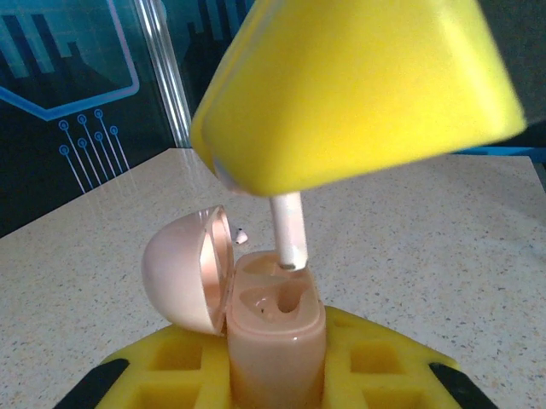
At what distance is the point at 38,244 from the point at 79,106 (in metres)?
0.271

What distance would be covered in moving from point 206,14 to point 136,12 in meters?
0.155

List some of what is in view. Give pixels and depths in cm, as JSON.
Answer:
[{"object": "case", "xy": [273, 342], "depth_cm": 5.8}, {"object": "pale bud", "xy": [289, 231], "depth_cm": 6.2}]

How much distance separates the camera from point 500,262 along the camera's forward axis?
0.989ft

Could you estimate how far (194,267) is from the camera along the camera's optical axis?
0.059m

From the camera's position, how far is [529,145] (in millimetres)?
523

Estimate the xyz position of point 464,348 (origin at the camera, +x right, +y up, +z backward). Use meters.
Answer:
(0.136, -0.103, -0.233)

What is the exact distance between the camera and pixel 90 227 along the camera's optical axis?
49.0 centimetres

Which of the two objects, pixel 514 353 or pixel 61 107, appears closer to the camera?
pixel 514 353

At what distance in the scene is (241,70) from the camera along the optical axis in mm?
44

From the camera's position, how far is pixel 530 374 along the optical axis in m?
0.211

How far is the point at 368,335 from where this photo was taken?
69 millimetres

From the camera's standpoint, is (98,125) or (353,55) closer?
(353,55)

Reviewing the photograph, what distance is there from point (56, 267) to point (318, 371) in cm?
44.6

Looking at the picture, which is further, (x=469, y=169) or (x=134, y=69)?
(x=134, y=69)

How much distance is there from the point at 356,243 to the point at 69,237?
397 mm

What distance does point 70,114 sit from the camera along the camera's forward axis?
586 mm

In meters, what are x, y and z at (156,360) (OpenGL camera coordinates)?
(-0.022, -0.030, -0.063)
